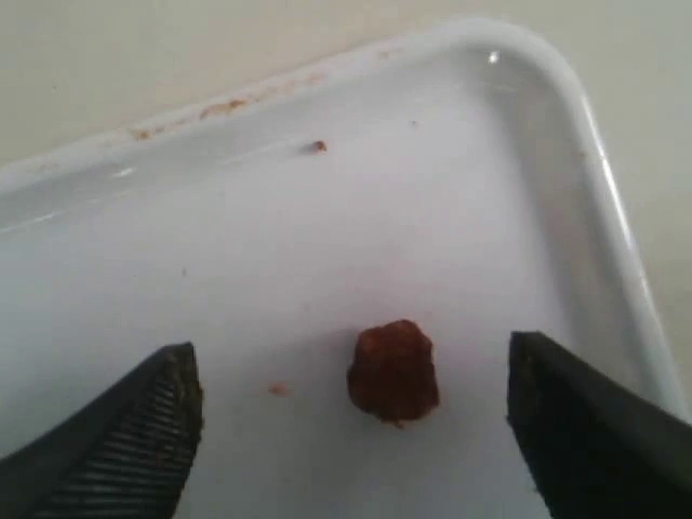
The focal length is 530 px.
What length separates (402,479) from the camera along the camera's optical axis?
0.15 metres

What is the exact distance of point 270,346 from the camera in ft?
0.48

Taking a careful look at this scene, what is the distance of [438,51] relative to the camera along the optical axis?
5.64 inches

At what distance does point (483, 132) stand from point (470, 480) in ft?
0.31

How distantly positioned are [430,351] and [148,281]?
7.9cm

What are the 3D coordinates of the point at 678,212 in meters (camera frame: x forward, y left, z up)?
(0.149, -0.093, 0.006)

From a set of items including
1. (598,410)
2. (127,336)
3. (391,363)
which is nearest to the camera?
(598,410)

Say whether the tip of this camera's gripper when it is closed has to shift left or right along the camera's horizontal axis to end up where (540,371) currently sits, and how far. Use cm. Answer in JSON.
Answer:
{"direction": "right", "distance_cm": 3.5}

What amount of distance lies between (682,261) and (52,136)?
0.588ft

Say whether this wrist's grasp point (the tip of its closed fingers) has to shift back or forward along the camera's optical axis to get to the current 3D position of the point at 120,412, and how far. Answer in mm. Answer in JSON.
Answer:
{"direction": "back", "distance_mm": 33}

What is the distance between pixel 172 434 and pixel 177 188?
69mm

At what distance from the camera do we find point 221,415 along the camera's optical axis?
148mm

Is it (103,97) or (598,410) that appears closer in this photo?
(598,410)

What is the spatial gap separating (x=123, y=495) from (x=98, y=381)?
7.3 cm

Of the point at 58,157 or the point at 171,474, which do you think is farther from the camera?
the point at 58,157

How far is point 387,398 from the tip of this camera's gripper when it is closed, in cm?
1.4

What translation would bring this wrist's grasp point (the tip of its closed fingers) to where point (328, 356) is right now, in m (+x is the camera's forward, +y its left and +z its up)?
(0.028, 0.006, -0.002)

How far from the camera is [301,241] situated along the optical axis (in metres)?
0.15

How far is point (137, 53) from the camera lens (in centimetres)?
15.0

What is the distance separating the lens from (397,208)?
0.15 metres

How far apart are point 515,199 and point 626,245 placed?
0.03m

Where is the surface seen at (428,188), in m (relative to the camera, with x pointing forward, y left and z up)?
(0.147, -0.023, 0.013)

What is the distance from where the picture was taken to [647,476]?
6.8 cm

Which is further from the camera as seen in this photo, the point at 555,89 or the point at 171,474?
the point at 555,89

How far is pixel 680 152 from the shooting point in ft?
0.49

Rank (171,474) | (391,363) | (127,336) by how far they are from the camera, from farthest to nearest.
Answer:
(127,336), (391,363), (171,474)

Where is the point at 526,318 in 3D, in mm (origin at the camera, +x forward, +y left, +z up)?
(147, -50, -23)
